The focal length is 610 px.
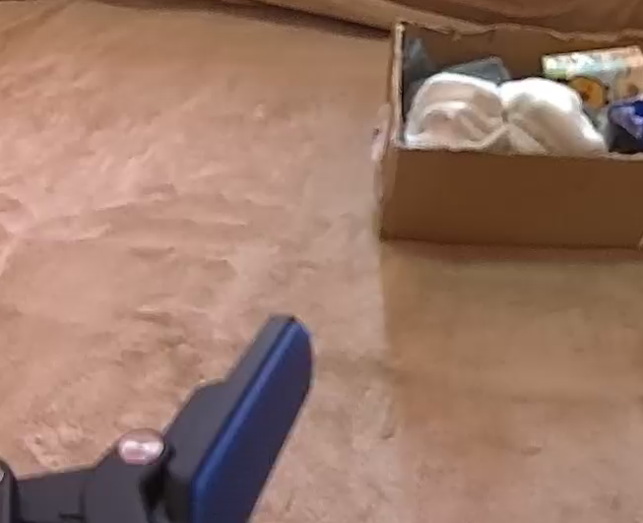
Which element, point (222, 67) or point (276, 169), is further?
point (222, 67)

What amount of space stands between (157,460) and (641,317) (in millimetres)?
264

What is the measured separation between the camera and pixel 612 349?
0.866 feet

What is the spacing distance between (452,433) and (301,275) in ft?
0.350

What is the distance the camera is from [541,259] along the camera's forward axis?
0.302m

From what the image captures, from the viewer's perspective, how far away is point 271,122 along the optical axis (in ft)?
1.292

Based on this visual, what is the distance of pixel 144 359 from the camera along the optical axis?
0.914ft

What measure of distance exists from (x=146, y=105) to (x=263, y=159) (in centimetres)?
11.7

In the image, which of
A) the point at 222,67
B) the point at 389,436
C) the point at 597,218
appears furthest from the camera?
the point at 222,67

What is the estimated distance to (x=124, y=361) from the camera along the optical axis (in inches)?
10.95

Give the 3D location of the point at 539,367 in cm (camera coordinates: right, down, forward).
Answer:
(9.7, 5.1, 26.2)

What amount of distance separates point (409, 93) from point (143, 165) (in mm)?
172

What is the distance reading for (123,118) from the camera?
408 millimetres

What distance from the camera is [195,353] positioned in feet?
0.912

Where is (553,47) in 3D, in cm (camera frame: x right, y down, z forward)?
(14.1, -13.3, 33.8)

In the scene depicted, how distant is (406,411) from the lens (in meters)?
0.256

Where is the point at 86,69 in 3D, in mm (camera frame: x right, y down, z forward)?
(-203, -145, 457)

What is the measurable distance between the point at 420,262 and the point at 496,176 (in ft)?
0.201

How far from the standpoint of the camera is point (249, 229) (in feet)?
1.064

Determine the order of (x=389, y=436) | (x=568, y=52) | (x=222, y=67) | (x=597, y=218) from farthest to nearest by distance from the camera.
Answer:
(x=222, y=67)
(x=568, y=52)
(x=597, y=218)
(x=389, y=436)

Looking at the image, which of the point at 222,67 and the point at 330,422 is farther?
the point at 222,67

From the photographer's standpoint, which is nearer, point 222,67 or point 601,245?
point 601,245

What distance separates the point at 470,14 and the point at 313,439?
364 mm
